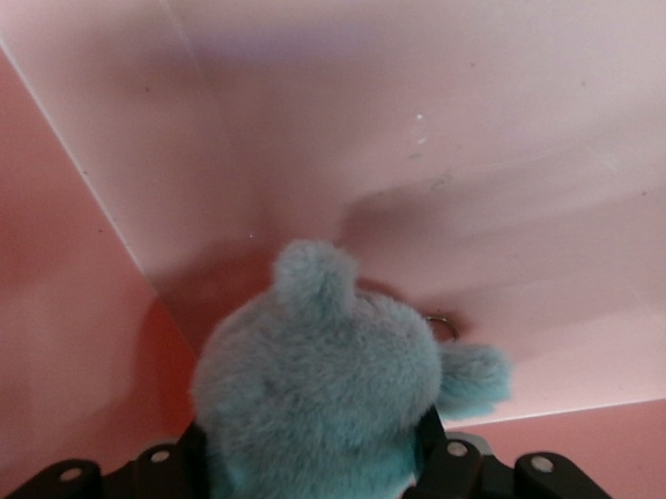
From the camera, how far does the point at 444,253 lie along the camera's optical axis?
158mm

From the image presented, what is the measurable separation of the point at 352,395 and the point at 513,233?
7.9cm

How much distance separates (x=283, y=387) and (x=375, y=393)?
25 mm

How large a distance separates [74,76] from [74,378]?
89 mm

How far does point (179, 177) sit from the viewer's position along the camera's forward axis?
5.79 inches

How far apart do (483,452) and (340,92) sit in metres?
0.119

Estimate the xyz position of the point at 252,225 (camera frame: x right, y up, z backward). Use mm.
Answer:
(-28, 8, -156)

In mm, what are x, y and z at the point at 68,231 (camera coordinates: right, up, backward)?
(-82, 6, -141)

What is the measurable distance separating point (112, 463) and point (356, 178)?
0.119 m

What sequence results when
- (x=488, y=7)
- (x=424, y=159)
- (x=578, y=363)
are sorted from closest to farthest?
(x=488, y=7) < (x=424, y=159) < (x=578, y=363)

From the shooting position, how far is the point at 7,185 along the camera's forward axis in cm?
12.3

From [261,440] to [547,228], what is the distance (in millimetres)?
113

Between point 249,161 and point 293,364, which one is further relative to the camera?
point 249,161

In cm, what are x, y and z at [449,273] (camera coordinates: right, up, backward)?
(4.3, -0.9, -16.2)

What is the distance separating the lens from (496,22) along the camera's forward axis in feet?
0.379

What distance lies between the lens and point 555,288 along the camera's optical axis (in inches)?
6.44

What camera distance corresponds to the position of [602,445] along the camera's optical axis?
0.190 meters

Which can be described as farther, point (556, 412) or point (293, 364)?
point (556, 412)

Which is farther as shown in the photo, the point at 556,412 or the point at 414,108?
the point at 556,412

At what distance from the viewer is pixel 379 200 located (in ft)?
0.484

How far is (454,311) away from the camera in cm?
17.2

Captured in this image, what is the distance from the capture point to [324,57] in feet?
0.405

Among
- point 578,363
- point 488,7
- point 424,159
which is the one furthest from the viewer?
point 578,363
